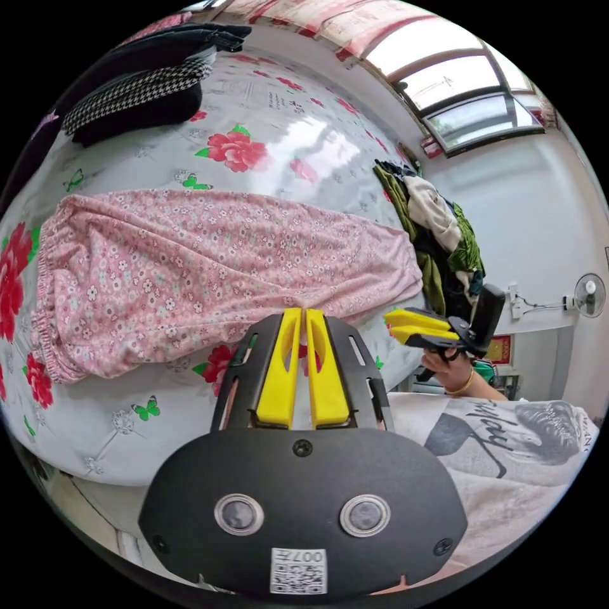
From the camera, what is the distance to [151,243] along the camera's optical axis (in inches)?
6.91

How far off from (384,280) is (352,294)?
191 mm

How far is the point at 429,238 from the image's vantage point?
73.1 cm

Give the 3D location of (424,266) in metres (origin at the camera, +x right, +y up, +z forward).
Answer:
(0.572, 0.208, 0.741)

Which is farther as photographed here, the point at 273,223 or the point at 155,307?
the point at 273,223

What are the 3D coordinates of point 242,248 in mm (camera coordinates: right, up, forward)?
(-106, 101, 277)

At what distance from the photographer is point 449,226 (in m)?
0.663

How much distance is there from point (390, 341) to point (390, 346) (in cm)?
1.6

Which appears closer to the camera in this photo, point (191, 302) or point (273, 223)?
point (191, 302)

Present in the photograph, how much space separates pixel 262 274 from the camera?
0.974ft

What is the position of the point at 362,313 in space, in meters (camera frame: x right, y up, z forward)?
(0.145, -0.011, 0.445)

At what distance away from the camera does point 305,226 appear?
35.1cm

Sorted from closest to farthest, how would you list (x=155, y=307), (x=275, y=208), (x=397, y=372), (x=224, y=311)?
1. (x=155, y=307)
2. (x=224, y=311)
3. (x=275, y=208)
4. (x=397, y=372)

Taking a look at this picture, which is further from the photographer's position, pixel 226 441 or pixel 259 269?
pixel 259 269

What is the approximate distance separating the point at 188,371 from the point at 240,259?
189 millimetres

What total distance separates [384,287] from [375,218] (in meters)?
0.271

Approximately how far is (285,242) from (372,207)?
1.524ft

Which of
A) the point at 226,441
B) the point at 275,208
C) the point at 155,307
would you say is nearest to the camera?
the point at 226,441

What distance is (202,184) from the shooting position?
0.246 meters

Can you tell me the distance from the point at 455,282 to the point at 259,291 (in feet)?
3.175

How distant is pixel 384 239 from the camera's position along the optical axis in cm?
58.2

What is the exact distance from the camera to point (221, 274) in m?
0.235

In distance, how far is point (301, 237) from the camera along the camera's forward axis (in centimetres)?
34.6
